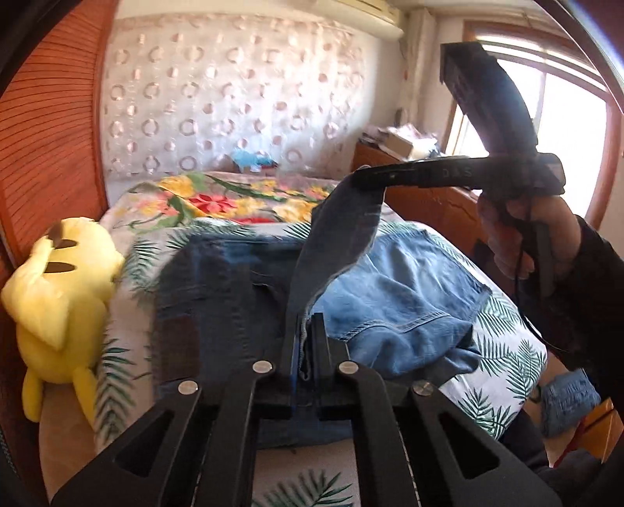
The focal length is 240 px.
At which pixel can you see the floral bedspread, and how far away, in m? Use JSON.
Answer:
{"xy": [218, 199], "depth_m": 1.105}

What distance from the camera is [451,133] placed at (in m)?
1.55

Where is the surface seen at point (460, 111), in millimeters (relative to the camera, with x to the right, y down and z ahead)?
(1311, -1290, 1431)

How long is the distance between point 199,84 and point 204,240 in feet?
6.17

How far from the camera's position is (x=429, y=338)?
0.20 metres

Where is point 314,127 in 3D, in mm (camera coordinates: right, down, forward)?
(70, -1206, 1912)

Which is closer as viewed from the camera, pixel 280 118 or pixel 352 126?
pixel 280 118

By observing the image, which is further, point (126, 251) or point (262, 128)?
point (262, 128)

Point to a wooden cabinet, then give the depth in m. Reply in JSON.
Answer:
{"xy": [425, 199], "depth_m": 1.542}

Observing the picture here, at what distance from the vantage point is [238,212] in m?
1.03

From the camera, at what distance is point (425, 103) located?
5.476 ft

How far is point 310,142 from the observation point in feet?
6.53

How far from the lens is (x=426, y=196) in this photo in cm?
152.8

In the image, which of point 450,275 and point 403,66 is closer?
point 450,275

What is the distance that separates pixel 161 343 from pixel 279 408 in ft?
0.65

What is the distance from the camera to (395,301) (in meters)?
0.28

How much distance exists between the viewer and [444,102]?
1.50 m

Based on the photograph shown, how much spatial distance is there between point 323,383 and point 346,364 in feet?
0.04

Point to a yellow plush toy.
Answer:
(55, 304)

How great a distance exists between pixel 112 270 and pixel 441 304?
2.258 feet
